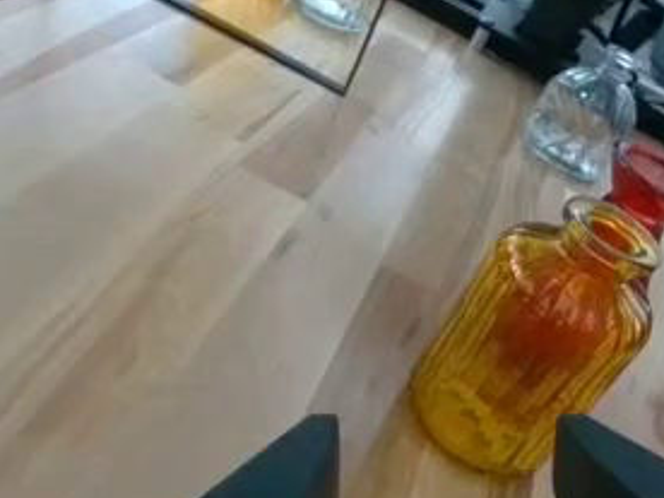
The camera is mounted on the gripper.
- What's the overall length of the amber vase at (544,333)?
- 10.1 cm
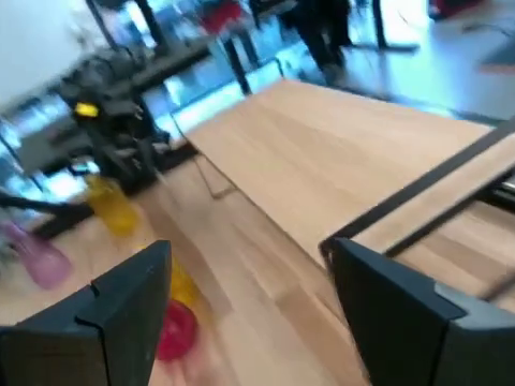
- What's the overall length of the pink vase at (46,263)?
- 14.1 cm
